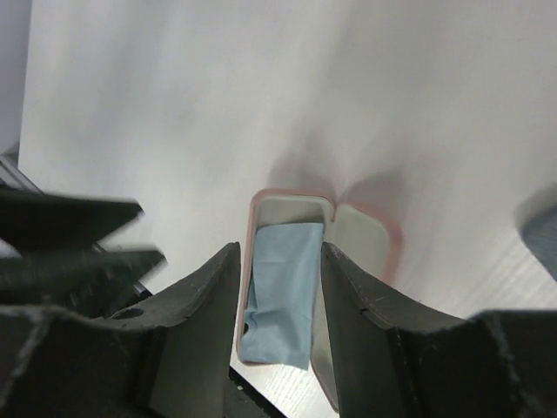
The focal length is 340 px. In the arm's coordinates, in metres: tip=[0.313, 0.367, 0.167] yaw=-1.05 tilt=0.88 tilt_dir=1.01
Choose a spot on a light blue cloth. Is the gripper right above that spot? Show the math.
Light blue cloth: pixel (287, 250)
Where the gripper would land: (361, 214)
Error right in the image ≈ -0.063 m
Error up in the image ≈ -0.035 m
Image right, in the arm's axes = (cos(yaw), sin(yaw)) = (cos(-1.05), sin(-1.05)) = (0.498, -0.867)
Image up, in the arm's axes = (-sin(yaw), cos(yaw)) = (0.867, 0.498)
Move = error right * image right + error up * image up = -0.063 * (0.498, -0.867) + (-0.035) * (0.867, 0.498) = (-0.062, 0.037) m
Goal = tip + move = (0.313, 0.367) + (-0.062, 0.037) = (0.251, 0.404) m
Length of the move = sqrt((-0.062)^2 + 0.037^2) = 0.072 m
Lined up (within 0.02 m)? 0.072 >= 0.02, so no
